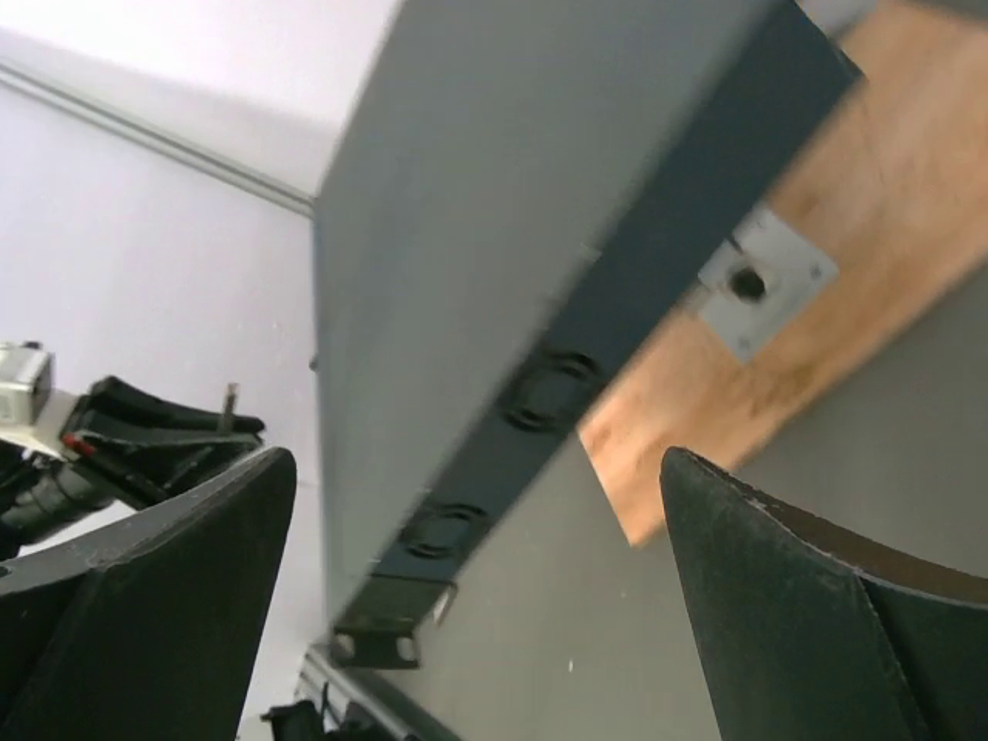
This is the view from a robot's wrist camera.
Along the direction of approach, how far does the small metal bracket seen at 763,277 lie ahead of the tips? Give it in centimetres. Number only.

27.2

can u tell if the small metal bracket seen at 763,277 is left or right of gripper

right

